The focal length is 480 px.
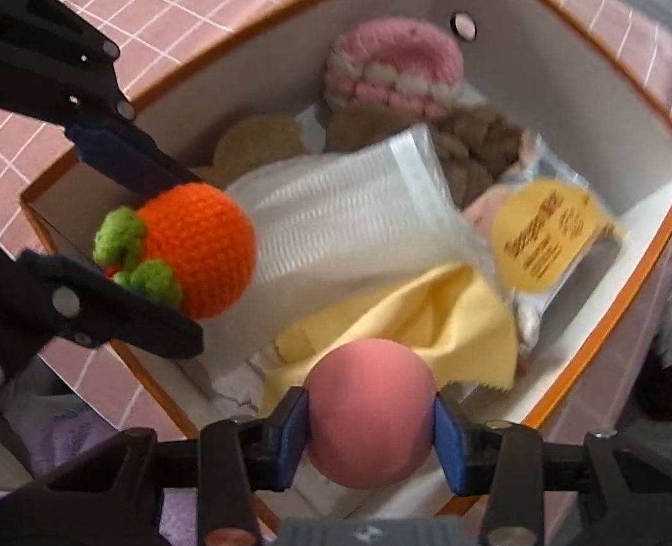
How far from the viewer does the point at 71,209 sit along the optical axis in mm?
202

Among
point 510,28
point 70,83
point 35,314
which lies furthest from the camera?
point 510,28

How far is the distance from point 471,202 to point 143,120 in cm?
17.5

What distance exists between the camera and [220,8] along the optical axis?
35.0 centimetres

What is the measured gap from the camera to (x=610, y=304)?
20.7 cm

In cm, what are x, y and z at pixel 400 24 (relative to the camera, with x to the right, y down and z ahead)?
(3.4, -14.1, 24.4)

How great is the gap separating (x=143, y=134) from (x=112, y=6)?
0.960 ft

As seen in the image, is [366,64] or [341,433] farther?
[366,64]

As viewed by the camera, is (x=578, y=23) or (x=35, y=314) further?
(x=578, y=23)

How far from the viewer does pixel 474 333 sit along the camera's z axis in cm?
20.7

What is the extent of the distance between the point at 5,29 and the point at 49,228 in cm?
10.5

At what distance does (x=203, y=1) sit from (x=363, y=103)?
19.8cm

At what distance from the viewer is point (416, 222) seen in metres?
0.204

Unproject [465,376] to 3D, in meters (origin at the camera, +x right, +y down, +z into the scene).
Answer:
(0.058, 0.047, 0.209)

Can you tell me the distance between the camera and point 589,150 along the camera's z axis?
0.946 ft

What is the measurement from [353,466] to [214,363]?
5.20 inches

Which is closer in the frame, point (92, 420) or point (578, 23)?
point (578, 23)

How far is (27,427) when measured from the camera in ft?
1.411

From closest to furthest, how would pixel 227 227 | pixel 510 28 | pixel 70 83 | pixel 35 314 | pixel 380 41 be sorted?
1. pixel 35 314
2. pixel 70 83
3. pixel 227 227
4. pixel 380 41
5. pixel 510 28

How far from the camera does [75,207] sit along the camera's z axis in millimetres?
203

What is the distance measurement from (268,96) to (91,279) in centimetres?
18.8

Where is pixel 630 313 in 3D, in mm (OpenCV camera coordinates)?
(215, 29, 305)

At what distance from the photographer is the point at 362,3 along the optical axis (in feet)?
0.822
